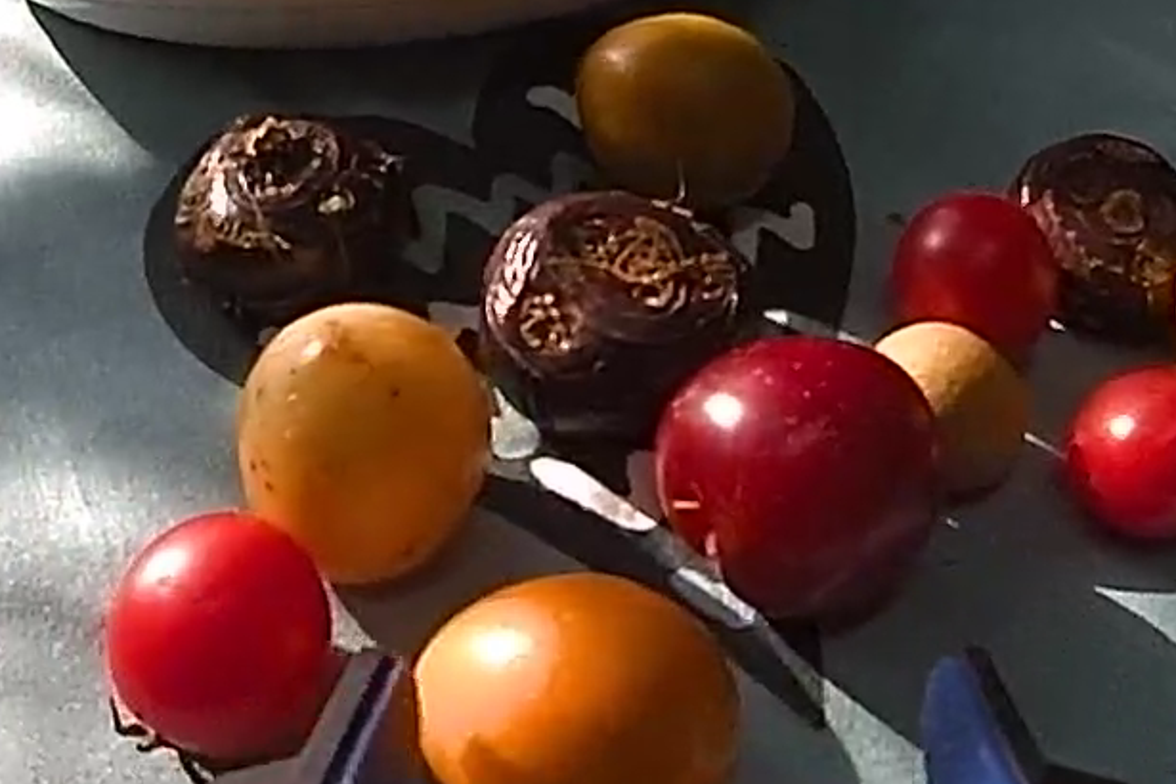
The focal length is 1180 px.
Going by the photo, to move the orange fruit at x=576, y=714 to where the red fruit at x=800, y=446 is, would you go right or left?
1) right
2) left
1
which way does the small red tomato at x=215, y=620 need to move to get to the red fruit at x=800, y=446? left or right?
1) right
2) left
1
From what you can see on screen, is the orange fruit at x=576, y=714 up or down from the red fruit at x=800, y=446?
1) down
2) up
1
